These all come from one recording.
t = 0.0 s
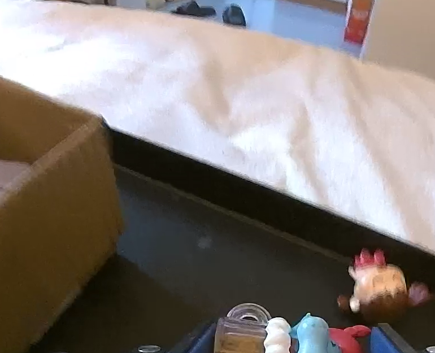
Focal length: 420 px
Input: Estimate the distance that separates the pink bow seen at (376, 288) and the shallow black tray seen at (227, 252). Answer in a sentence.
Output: distance from the pink bow seen at (376, 288) to the shallow black tray seen at (227, 252) is roughly 0.100 meters
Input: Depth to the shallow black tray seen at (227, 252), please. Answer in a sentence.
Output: The shallow black tray seen at (227, 252) has a depth from the camera of 0.273 meters.
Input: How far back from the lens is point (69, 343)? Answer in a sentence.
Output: In this image, the depth of point (69, 343) is roughly 0.218 meters.
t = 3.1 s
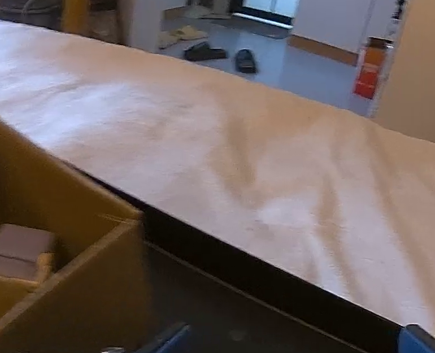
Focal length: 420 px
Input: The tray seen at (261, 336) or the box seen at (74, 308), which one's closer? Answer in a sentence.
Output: Of the box seen at (74, 308) and the tray seen at (261, 336), the one in front from the camera's view is the box.
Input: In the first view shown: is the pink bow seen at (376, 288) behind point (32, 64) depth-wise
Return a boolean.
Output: False
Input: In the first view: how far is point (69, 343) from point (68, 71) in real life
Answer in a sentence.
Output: The straight-line distance between point (68, 71) and point (69, 343) is 0.395 meters.
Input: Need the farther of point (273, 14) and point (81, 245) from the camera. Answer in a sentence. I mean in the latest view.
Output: Between point (273, 14) and point (81, 245), the one lying at greater depth is point (273, 14).
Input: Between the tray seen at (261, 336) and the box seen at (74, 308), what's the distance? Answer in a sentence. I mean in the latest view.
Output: The estimated distance from the box seen at (74, 308) to the tray seen at (261, 336) is 0.134 meters.
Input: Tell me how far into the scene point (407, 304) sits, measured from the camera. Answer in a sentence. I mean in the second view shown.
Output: Looking through the camera, point (407, 304) is about 0.294 meters away.
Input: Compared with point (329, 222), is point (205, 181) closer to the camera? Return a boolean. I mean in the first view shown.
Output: False
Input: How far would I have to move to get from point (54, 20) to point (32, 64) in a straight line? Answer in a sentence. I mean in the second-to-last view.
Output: The straight-line distance between point (54, 20) and point (32, 64) is 0.216 meters.
